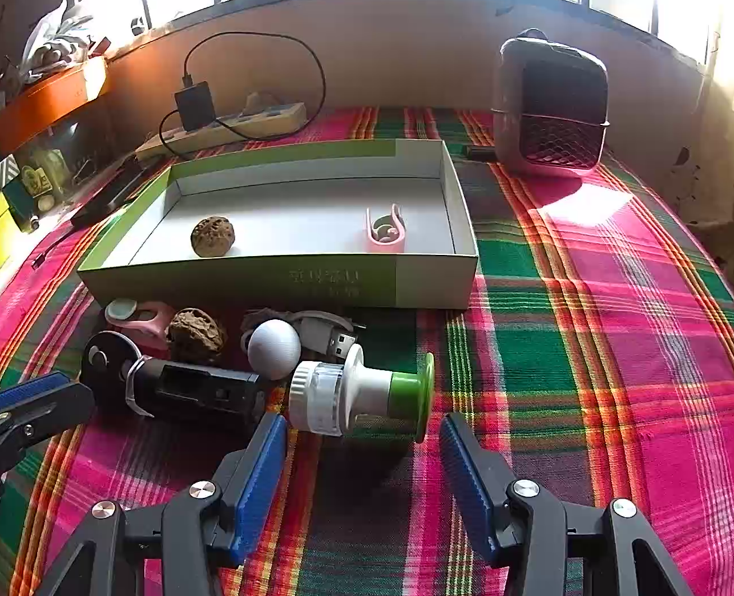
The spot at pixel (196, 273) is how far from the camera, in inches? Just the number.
6.5
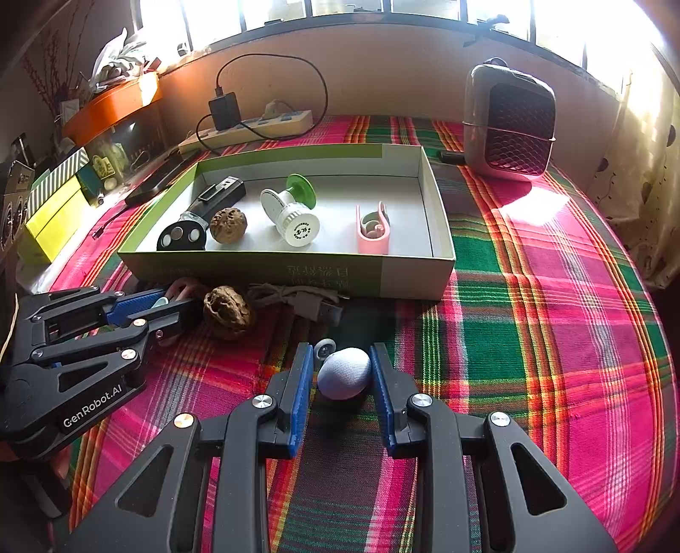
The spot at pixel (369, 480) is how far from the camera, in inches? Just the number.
3.5
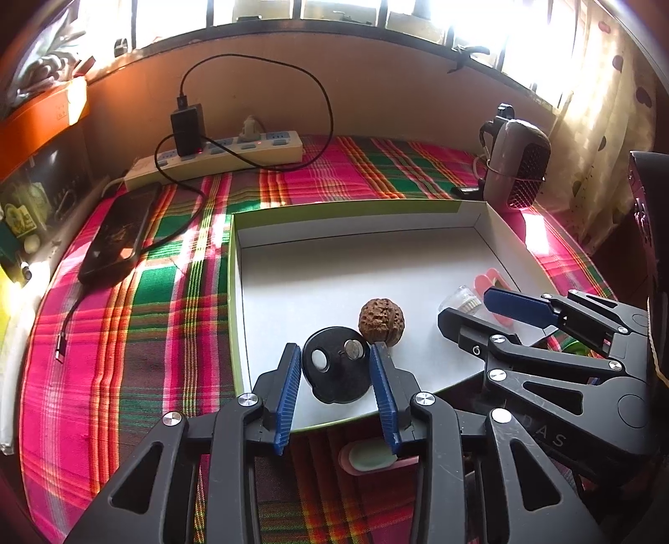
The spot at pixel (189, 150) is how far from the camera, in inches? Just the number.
10.6
